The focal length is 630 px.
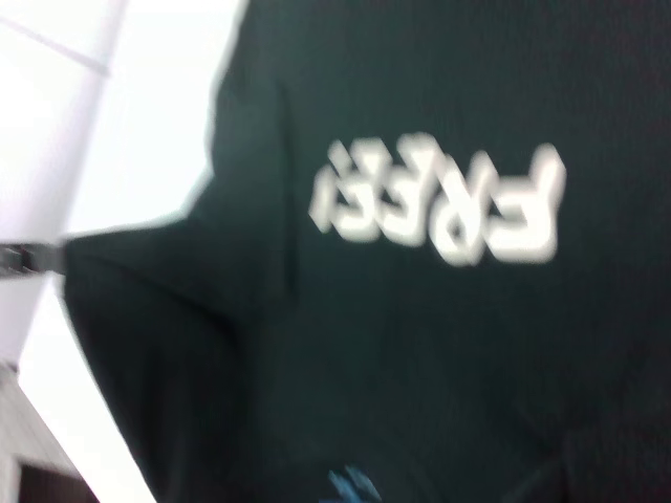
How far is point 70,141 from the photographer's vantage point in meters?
0.775

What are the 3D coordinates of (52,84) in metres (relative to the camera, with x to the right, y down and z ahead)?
(-0.327, -0.193, 0.726)

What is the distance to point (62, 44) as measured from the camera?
0.728m

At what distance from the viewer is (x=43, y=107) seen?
2.384ft

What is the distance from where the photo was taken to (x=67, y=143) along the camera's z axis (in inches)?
30.44

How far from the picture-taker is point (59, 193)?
79.1 centimetres

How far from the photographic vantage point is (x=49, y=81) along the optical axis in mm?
724

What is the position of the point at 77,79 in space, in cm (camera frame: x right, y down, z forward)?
(-31.1, -20.6, 75.4)

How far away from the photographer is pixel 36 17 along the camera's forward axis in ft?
2.311

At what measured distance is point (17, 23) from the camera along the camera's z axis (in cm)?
69.1

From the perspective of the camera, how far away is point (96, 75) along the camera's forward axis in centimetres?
76.4
